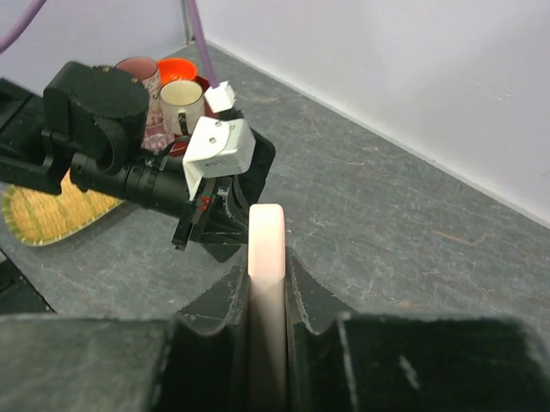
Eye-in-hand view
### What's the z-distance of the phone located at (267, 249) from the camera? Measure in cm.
I'd estimate 10.6 cm.

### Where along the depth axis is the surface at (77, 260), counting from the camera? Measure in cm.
Roughly 55.4 cm.

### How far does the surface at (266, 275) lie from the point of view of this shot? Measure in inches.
4.1 in from the camera.

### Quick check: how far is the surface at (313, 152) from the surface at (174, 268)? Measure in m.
0.381 m

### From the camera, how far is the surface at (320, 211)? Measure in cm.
I'd estimate 64.7 cm.

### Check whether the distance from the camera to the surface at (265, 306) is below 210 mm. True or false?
true

